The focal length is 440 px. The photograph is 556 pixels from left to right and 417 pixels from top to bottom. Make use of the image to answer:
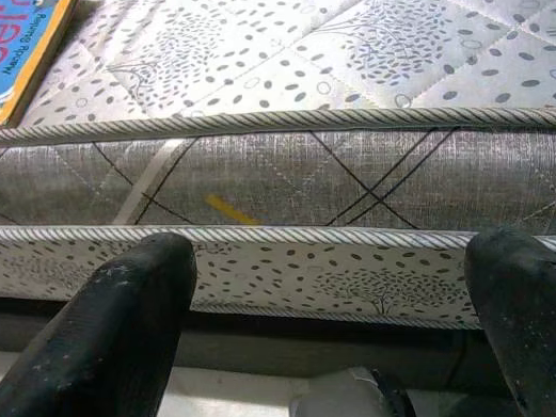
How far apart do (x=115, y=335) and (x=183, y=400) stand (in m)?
0.55

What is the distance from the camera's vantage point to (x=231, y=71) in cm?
27.2

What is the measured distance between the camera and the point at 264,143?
0.778 ft

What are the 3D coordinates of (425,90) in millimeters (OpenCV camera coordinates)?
(76, -61, 221)

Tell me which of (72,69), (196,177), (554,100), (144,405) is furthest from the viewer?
(72,69)

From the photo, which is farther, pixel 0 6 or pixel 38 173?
pixel 0 6

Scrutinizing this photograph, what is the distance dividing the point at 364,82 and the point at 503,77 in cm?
7.0

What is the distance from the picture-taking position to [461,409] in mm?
480

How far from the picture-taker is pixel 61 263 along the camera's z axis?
0.35 m

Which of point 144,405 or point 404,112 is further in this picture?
point 404,112

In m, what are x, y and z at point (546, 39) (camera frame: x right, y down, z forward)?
(0.142, -0.089, 0.221)

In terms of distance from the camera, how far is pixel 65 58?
13.83 inches

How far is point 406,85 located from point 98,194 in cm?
19.9

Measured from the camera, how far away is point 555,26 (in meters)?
0.23

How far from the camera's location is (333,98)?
234 millimetres

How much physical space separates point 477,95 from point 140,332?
0.662 feet

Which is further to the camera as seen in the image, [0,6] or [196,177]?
[0,6]

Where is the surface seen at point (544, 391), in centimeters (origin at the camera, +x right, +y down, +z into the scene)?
(4.3, 3.0, 6.5)

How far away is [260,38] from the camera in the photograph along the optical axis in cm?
28.2

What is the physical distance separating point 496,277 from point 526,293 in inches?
0.44

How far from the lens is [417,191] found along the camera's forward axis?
0.22m

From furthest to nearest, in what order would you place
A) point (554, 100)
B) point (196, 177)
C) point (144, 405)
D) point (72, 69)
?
point (72, 69), point (196, 177), point (554, 100), point (144, 405)

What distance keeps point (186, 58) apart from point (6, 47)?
15.7 cm
